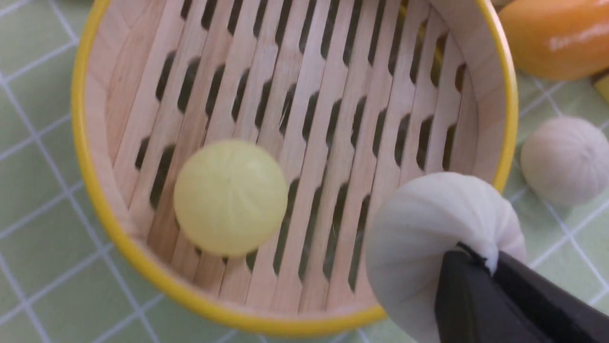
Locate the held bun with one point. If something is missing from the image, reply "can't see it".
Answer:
[428, 228]
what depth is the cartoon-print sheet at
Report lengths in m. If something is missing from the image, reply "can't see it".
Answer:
can't see it
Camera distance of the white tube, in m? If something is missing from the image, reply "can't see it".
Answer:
can't see it
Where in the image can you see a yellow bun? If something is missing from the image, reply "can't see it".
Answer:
[230, 197]
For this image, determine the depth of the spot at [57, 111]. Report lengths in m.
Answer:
0.261 m from the camera.
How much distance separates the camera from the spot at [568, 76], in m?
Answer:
0.272 m or so.
